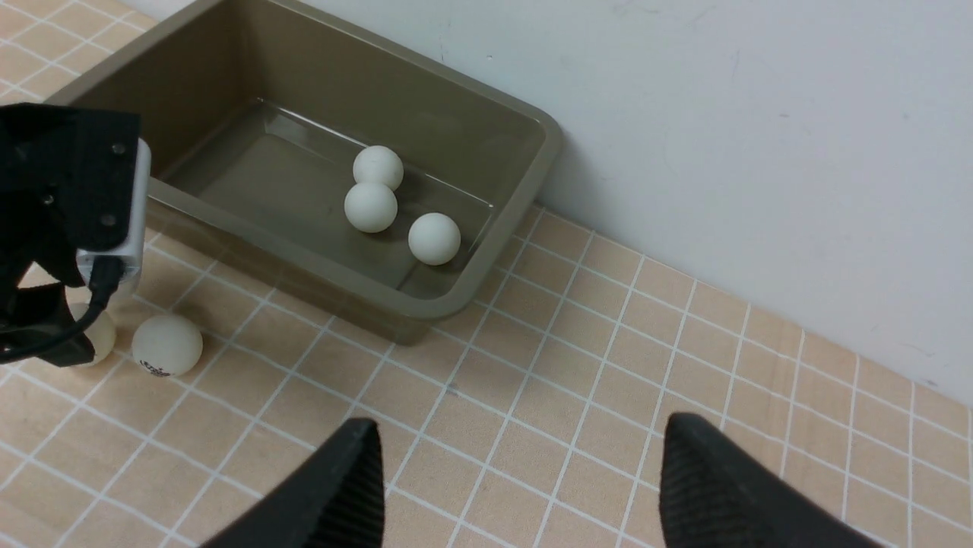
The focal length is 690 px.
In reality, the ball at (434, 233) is 4cm wide.
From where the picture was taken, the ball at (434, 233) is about 52cm away.
